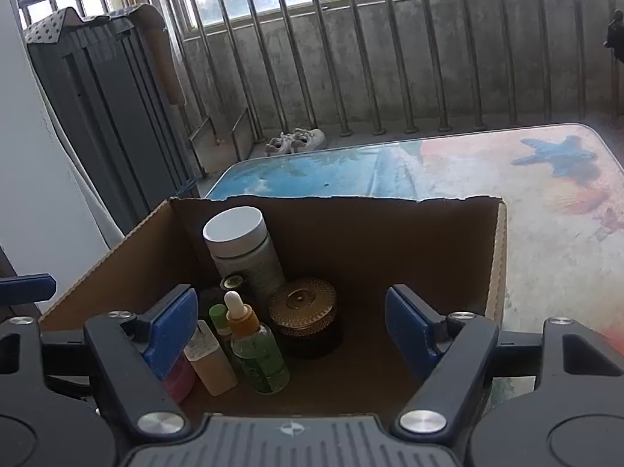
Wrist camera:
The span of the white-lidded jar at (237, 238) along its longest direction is eight centimetres.
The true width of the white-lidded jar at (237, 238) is five centimetres.
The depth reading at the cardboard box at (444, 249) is thirty centimetres.
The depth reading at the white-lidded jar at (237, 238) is thirty-two centimetres.
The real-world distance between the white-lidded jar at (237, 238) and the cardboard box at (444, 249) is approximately fifteen centimetres.
